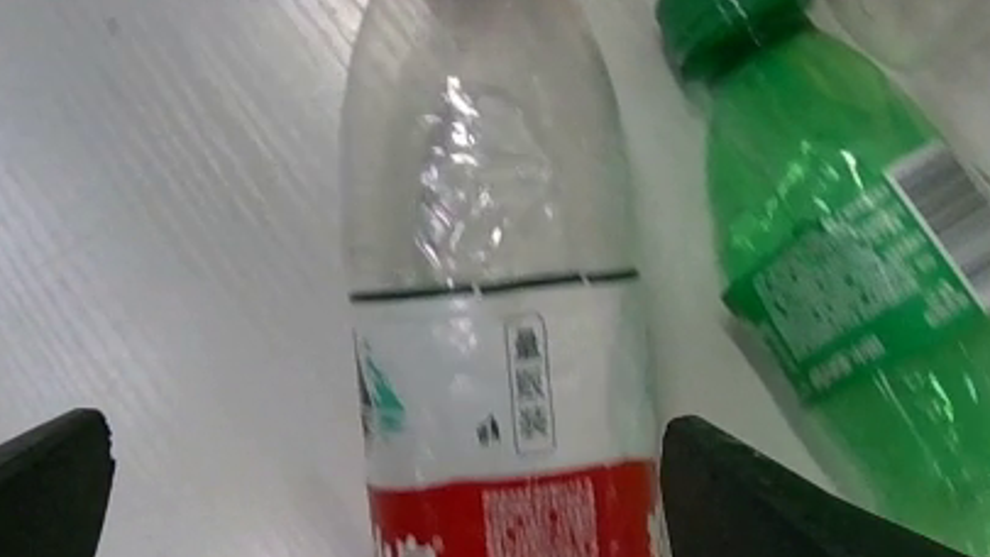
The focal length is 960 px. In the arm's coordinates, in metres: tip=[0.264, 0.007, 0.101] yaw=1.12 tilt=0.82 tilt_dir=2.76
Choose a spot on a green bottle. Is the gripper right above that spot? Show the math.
Green bottle: pixel (937, 333)
Where the gripper would land: (403, 403)
Offset right in the image ≈ 0.097 m
Offset up in the image ≈ 0.015 m
Image right, in the arm's axes = (cos(yaw), sin(yaw)) = (cos(1.12), sin(1.12)) = (0.436, 0.900)
Image up, in the arm's axes = (-sin(yaw), cos(yaw)) = (-0.900, 0.436)
Move = offset right · image right + offset up · image up = 0.097 · (0.436, 0.900) + 0.015 · (-0.900, 0.436) = (0.029, 0.094) m
Target = tip + move = (0.264, 0.007) + (0.029, 0.094) = (0.293, 0.101) m
Length of the move = √(0.029² + 0.094²) = 0.098 m
Lined up (within 0.02 m)? 0.098 ≥ 0.02, so no
